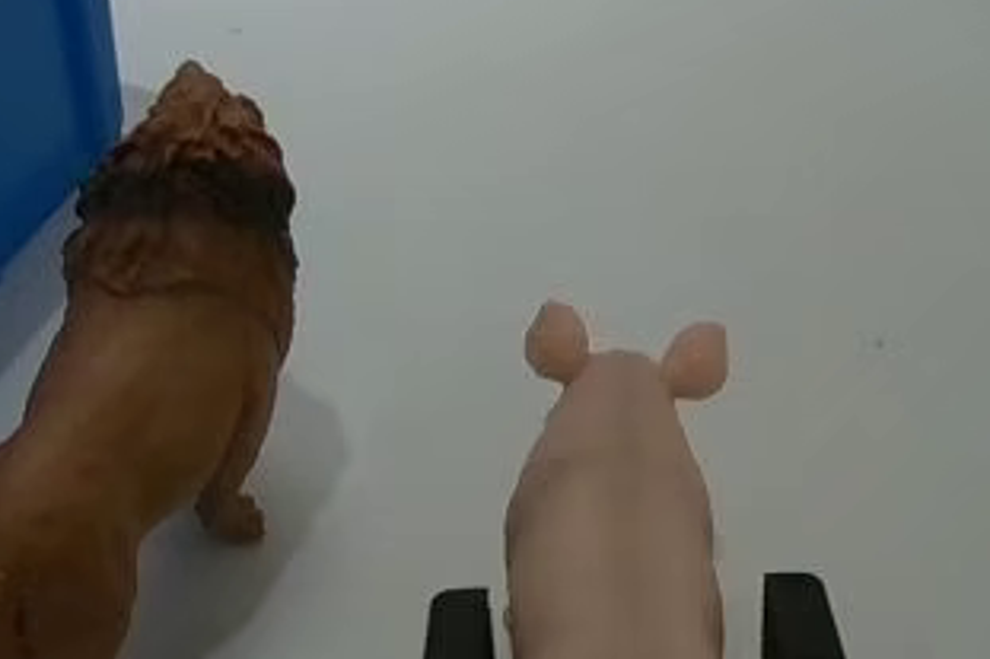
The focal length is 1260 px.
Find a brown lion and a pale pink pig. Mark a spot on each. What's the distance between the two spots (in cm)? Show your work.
Brown lion: pixel (135, 405), depth ≈ 16.8 cm
Pale pink pig: pixel (619, 590), depth ≈ 15.9 cm
Gap across the image ≈ 6.9 cm
Depth gap = 16.8 − 15.9 = 0.9 cm
Total distance = √(gap across the image² + depth gap²) = √(6.9² + 0.9²) = 7.0 cm
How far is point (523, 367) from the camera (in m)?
0.26
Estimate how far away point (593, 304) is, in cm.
27.2
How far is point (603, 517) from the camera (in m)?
0.17
